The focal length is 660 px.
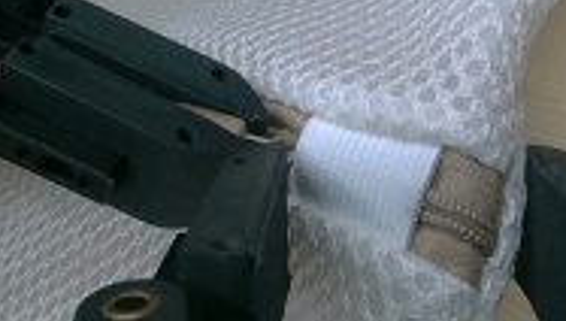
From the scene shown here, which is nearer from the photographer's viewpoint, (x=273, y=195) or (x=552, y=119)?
(x=273, y=195)

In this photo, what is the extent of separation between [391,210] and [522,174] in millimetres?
20

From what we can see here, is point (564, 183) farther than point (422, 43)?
No

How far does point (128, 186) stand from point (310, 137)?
0.097 ft

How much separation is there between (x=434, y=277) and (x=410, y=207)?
0.033ft

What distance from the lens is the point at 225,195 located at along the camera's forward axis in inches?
3.20

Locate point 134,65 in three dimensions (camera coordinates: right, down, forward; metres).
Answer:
(-0.023, -0.015, 0.104)

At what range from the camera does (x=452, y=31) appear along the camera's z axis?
0.330 ft

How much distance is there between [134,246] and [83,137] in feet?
0.147

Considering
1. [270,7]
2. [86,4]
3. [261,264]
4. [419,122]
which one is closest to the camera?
[261,264]

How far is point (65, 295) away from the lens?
0.480 ft

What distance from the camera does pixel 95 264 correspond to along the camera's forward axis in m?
0.146

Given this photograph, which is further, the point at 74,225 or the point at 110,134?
the point at 74,225

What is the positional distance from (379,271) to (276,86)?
38mm

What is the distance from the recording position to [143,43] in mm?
110

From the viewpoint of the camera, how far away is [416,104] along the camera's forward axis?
0.094 metres

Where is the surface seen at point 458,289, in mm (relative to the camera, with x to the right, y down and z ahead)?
(24, 17, 87)

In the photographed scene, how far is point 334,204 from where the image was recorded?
0.319 feet

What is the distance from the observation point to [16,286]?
155 millimetres

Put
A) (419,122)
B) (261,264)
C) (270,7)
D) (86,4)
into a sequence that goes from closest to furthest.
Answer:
(261,264), (419,122), (86,4), (270,7)

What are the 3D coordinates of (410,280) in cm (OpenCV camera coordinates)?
(1.7, 1.6, 8.9)

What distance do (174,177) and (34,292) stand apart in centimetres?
6.8

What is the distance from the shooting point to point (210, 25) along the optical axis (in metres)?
0.147
